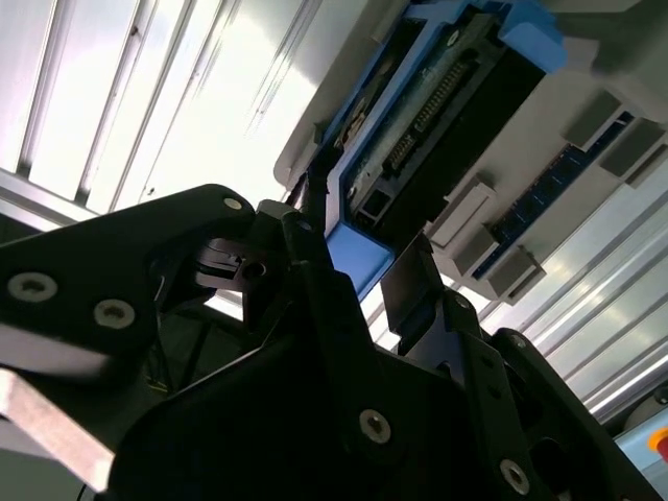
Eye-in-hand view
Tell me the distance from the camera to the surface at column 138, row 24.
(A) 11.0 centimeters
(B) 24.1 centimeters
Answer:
(B)
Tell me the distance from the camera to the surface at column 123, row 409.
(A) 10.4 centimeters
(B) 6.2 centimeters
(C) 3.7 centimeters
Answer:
(B)
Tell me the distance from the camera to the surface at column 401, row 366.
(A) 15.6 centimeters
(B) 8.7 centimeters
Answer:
(B)
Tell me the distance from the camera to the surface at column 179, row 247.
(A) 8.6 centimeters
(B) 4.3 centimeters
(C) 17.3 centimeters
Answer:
(A)
